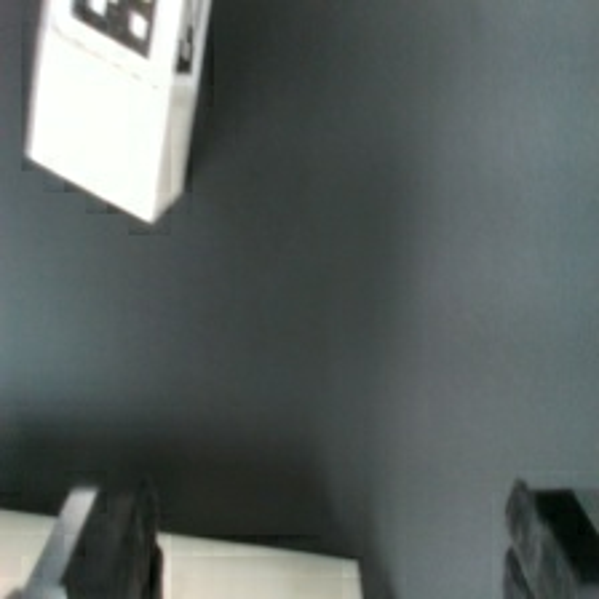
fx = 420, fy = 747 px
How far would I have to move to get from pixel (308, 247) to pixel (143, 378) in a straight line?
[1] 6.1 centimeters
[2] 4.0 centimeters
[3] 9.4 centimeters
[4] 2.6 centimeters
[1] 6.1 centimeters
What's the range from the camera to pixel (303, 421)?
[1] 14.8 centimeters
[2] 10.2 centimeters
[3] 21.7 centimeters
[1] 14.8 centimeters
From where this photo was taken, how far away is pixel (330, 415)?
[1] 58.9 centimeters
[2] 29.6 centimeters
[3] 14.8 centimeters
[3] 14.8 centimeters
